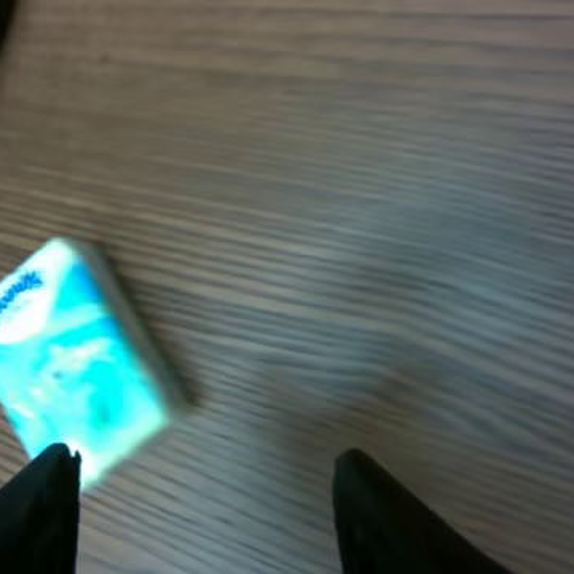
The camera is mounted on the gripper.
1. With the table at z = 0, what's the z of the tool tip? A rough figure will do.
The tool tip's height over the table is 8 centimetres.
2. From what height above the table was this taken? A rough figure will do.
The lens's height over the table is 17 centimetres.
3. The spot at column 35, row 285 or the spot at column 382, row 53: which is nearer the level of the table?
The one that's lower is the spot at column 382, row 53.
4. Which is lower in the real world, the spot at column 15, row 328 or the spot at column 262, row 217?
The one that's lower is the spot at column 262, row 217.
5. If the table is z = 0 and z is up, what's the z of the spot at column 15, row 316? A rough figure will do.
Measured up from the table, the spot at column 15, row 316 is at 3 centimetres.
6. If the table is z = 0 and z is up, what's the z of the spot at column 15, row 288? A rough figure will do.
The spot at column 15, row 288 is 3 centimetres above the table.
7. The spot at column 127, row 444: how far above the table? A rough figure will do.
The spot at column 127, row 444 is 2 centimetres above the table.
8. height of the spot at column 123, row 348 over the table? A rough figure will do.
Measured up from the table, the spot at column 123, row 348 is at 2 centimetres.
